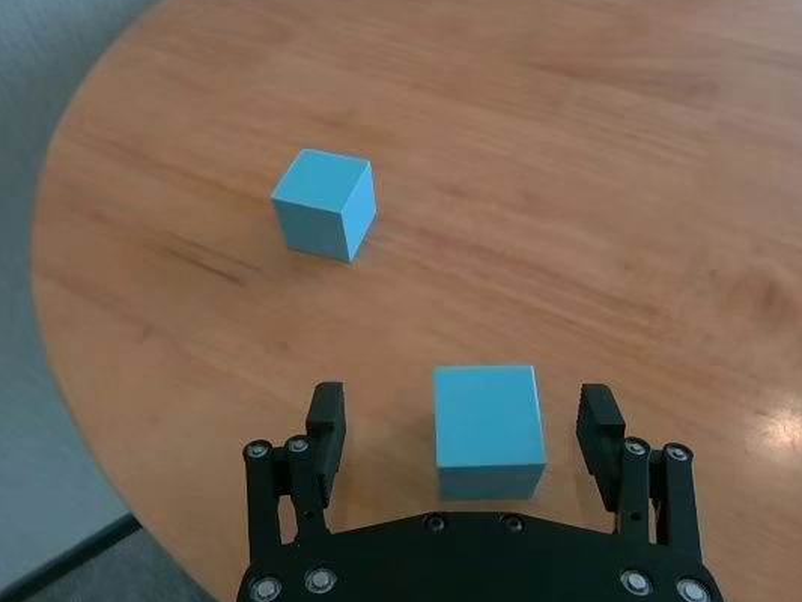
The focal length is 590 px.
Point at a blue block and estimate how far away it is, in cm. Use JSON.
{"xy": [488, 431], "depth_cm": 16.1}
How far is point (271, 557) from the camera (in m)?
0.101
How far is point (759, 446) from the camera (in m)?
0.189
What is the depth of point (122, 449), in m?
0.194
